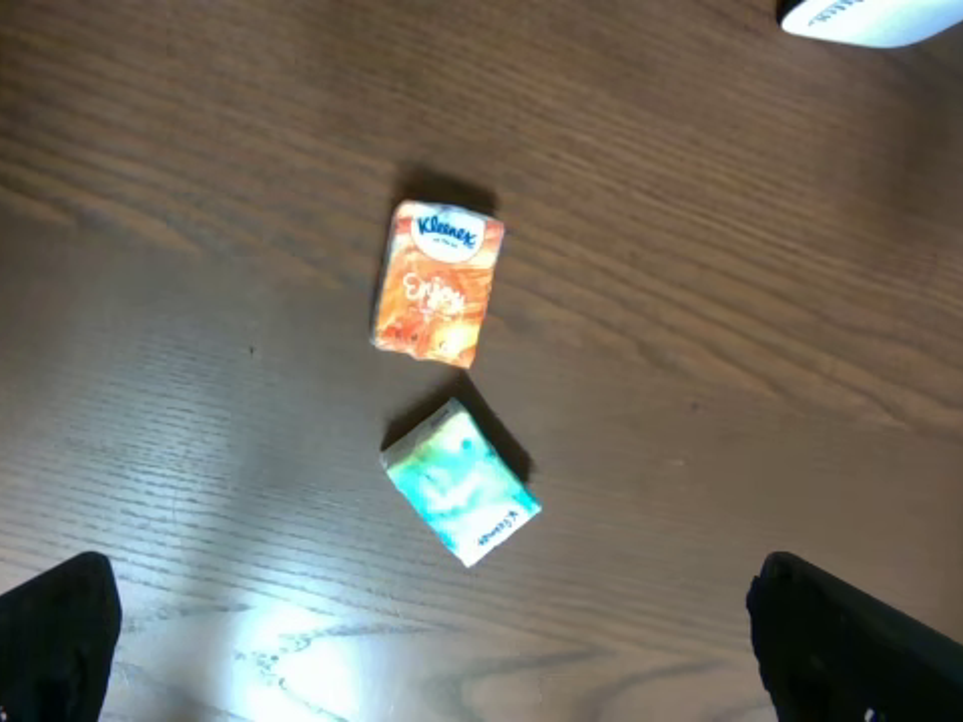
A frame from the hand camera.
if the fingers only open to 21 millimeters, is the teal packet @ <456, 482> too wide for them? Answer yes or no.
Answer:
yes
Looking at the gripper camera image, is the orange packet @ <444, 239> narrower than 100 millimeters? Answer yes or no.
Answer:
yes
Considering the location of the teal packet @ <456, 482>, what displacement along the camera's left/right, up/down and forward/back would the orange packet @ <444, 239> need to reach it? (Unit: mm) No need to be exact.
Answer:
right 7 millimeters, down 119 millimeters, forward 22 millimeters
